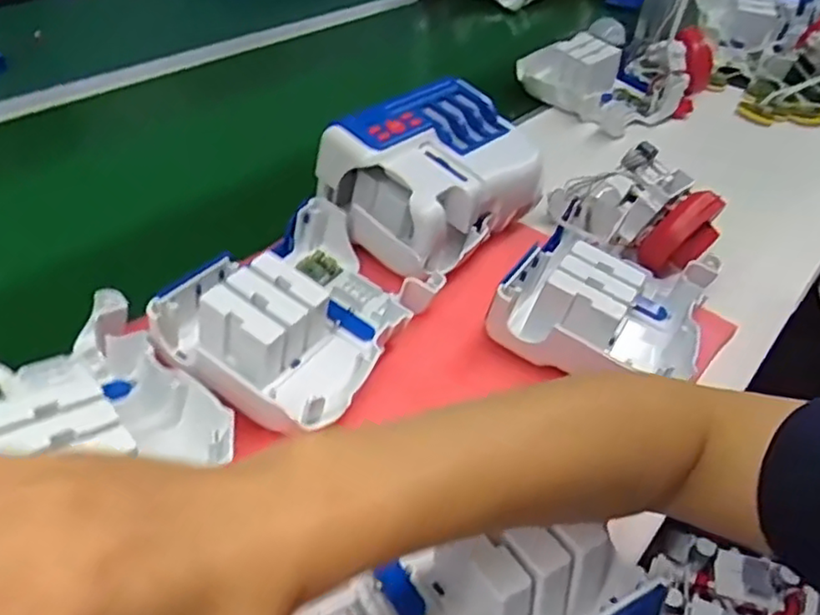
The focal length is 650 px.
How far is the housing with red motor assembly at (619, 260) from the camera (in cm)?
52.9
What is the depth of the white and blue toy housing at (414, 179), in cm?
58.5
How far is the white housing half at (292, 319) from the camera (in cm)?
47.7
